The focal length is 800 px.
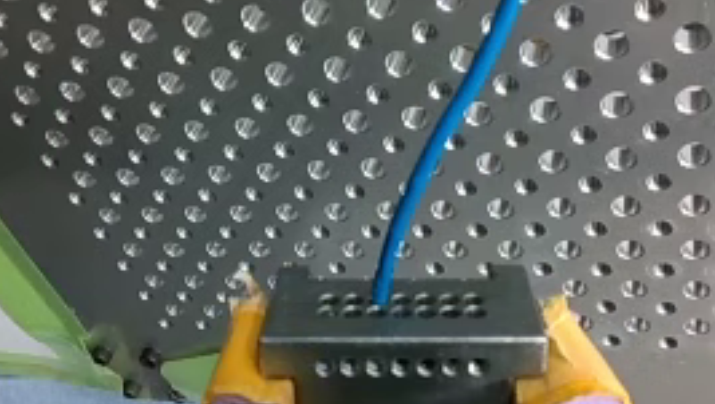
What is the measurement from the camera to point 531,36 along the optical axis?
22.1cm

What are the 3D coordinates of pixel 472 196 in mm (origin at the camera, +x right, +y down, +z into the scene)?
(39, -2, 269)

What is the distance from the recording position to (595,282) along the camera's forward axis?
0.926ft

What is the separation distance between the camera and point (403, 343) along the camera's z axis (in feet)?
0.362

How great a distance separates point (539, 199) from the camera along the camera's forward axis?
26.3 cm

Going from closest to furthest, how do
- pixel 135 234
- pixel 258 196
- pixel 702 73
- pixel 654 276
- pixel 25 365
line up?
pixel 702 73, pixel 654 276, pixel 258 196, pixel 135 234, pixel 25 365

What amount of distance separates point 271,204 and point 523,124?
10.3 cm

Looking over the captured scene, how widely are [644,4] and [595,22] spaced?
0.042ft

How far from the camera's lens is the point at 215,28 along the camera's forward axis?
0.249 metres

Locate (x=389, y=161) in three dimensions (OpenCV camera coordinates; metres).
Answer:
(0.011, -0.013, 0.268)

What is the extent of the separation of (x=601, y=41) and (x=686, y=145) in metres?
0.043

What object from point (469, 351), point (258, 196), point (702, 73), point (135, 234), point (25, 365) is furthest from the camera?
point (25, 365)

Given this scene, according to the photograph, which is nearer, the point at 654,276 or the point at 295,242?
the point at 654,276

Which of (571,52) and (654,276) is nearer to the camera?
(571,52)

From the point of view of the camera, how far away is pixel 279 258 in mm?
322

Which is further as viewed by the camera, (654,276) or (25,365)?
(25,365)

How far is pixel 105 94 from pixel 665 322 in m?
0.214

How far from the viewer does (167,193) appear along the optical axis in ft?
1.039

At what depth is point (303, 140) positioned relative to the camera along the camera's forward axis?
0.272m

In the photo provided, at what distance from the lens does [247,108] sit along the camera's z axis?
0.883 ft

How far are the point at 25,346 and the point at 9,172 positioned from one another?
0.160 meters

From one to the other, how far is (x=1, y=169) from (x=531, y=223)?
210 millimetres

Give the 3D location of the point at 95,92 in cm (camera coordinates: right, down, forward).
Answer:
(-9.0, -3.8, 28.3)
